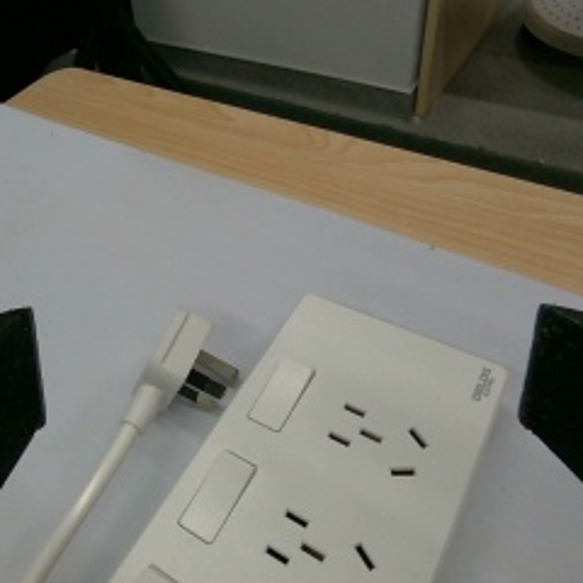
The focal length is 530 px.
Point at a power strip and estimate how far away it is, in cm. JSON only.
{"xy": [319, 491], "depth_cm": 17.5}
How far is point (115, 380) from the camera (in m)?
0.243
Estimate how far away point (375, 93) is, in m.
1.403
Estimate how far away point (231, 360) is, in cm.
24.3
